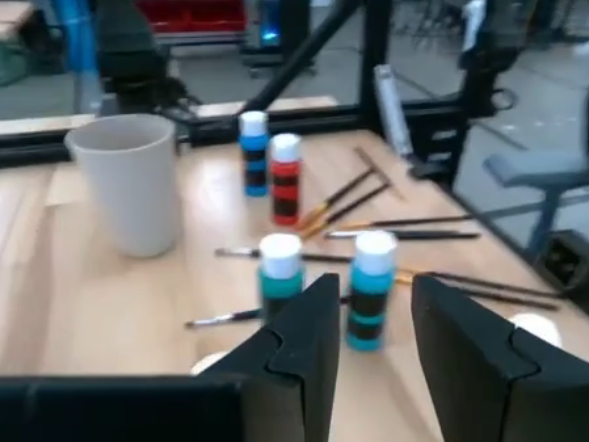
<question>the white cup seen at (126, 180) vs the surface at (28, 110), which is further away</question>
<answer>the surface at (28, 110)</answer>
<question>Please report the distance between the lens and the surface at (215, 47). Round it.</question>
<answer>429 centimetres</answer>
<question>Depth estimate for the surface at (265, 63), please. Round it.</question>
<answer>401 centimetres</answer>
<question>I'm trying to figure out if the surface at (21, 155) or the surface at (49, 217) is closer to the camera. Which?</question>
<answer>the surface at (49, 217)</answer>
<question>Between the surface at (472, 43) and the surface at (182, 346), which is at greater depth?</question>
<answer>the surface at (472, 43)</answer>
